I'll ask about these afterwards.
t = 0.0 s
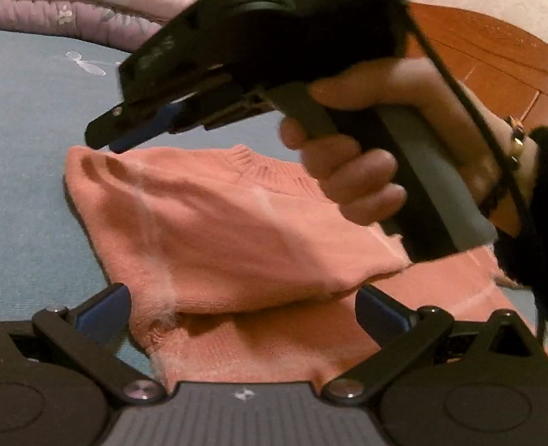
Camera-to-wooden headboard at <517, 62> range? 88.2cm
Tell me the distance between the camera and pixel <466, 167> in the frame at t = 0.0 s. 14.5cm
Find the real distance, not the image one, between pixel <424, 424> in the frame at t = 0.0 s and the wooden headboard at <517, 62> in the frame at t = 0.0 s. 130.4cm
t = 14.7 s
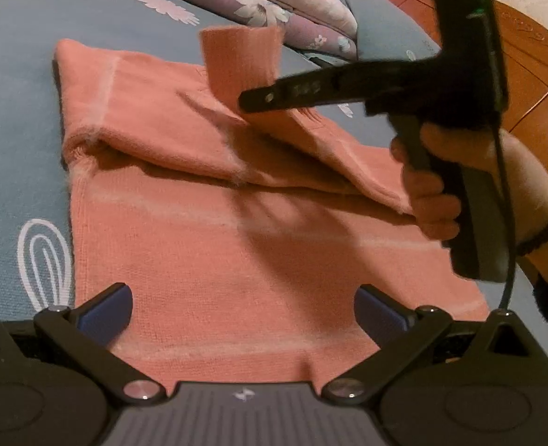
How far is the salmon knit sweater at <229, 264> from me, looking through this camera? 20.1cm
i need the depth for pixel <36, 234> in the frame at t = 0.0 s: 16.1cm
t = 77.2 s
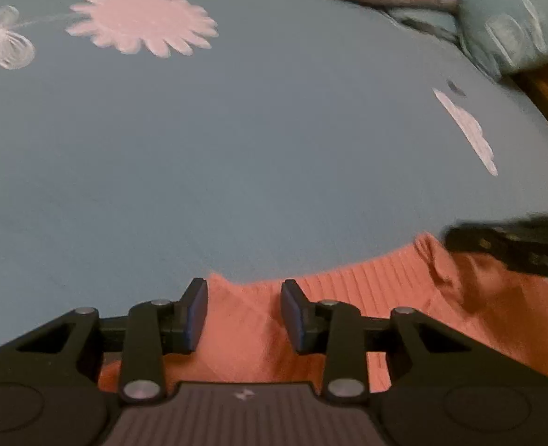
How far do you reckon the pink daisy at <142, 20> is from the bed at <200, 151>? 17.6cm
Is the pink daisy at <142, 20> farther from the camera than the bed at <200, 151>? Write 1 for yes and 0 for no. 1
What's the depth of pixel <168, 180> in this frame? 19.4cm
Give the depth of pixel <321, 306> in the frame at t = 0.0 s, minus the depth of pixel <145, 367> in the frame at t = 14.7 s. 10.3cm
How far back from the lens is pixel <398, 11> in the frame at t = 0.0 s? 11.2cm
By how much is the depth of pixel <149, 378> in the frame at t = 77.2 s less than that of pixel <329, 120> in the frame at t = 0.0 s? 8.4cm
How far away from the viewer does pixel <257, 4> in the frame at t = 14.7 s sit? 77.1cm
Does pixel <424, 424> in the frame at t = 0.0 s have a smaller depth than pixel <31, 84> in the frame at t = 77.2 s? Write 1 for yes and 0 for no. 1
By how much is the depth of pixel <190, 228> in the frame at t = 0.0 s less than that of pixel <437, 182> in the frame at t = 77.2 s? 7.8cm
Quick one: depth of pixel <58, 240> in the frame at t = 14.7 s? 14.5cm
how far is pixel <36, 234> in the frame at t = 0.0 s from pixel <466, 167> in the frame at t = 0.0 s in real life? 22.6cm
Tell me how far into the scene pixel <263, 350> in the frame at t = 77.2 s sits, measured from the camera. 15.3cm
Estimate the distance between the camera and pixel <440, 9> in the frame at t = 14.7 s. 13.5cm
